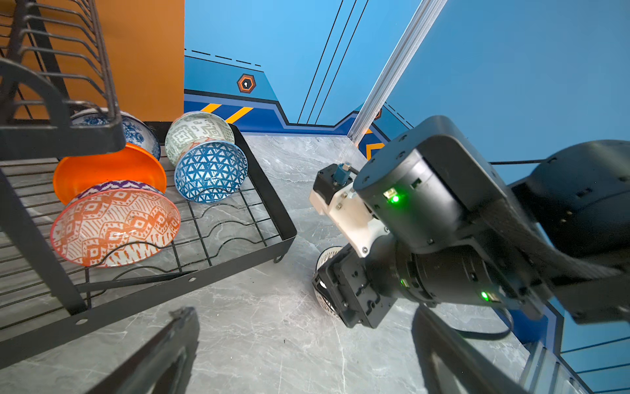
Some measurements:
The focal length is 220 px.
How far forward is the orange bowl at (82, 171), measured from the fingertips along where the gripper points? Round it. Spell it out. Eight inches
How far is the orange bowl at (82, 171) laterally from where the fingertips are? Round it. Spell it out. Left eleven inches
